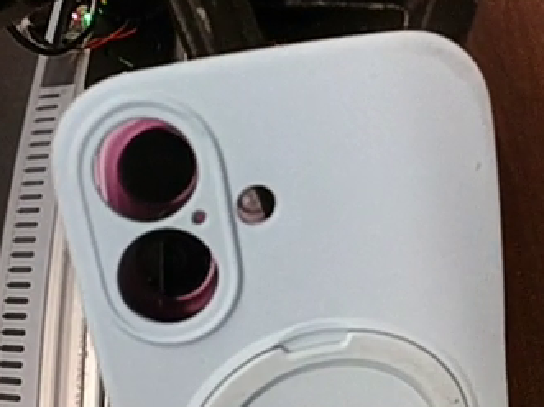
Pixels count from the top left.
Q1. how far away is the pale blue case @ 334,232 from the camera in this shot
A1. around 87 mm

Q2. So how far away from us is the point at 255,325 in this picture?
A2. around 88 mm

Q3. Quick one: how much further out is the point at 45,402 than the point at 268,86?
A3. around 235 mm

Q4. Need depth of the point at 398,302 from the camera.
A4. around 90 mm

Q5. which of the point at 500,35 and the point at 281,128 does the camera see from farther away
A5. the point at 500,35

